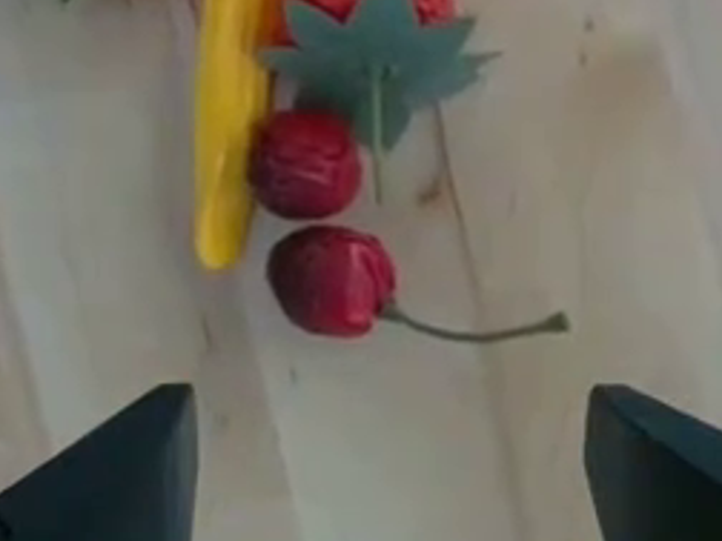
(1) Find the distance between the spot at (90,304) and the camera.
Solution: 18.2 centimeters
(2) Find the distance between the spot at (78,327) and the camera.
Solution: 18.2 centimeters
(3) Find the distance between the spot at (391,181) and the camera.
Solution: 18.1 centimeters
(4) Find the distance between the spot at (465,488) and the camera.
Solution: 18.2 centimeters
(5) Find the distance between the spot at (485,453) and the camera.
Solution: 18.2 centimeters
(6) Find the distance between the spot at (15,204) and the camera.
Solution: 18.2 centimeters
